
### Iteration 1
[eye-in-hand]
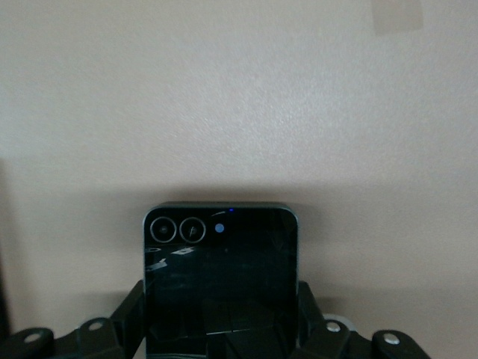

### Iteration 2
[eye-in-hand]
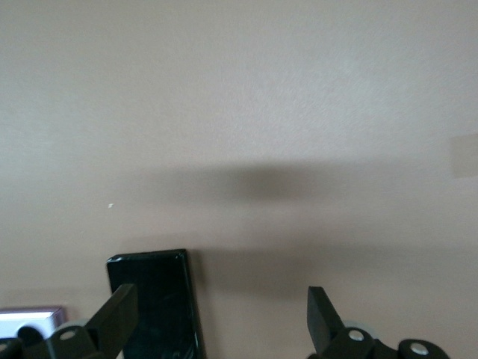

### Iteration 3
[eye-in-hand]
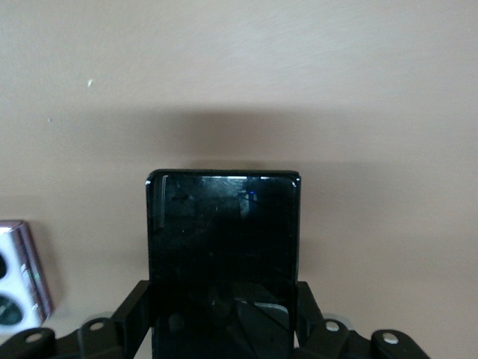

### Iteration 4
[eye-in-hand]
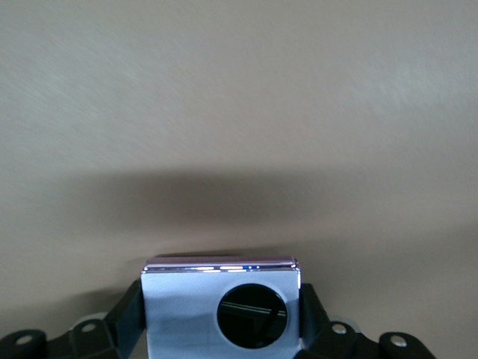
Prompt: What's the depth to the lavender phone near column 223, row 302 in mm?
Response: about 132 mm

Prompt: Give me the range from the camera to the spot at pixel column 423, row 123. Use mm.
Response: about 172 mm

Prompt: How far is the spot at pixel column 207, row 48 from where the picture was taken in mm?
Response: about 140 mm

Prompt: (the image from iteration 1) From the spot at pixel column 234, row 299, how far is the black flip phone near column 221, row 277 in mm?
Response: about 12 mm

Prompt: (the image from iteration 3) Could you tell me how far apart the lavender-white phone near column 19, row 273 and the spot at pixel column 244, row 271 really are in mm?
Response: about 173 mm

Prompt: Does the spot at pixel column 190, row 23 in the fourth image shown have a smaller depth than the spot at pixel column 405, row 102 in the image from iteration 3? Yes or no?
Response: yes

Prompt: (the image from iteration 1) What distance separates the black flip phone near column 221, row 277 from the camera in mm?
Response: about 127 mm

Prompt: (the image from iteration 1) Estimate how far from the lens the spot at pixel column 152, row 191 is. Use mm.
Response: about 147 mm

